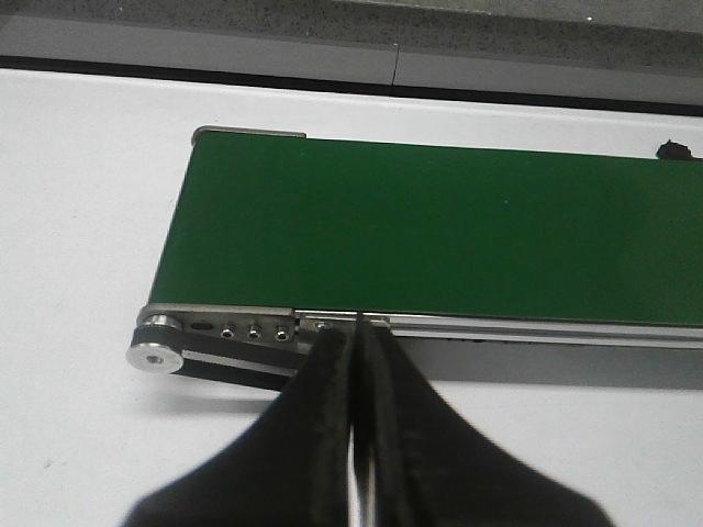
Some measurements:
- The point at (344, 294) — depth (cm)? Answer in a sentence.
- It's 30.0 cm away.
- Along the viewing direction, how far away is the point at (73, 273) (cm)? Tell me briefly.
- Looks like 37.5 cm.
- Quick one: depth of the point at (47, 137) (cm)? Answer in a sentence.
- It's roughly 46.7 cm from the lens.
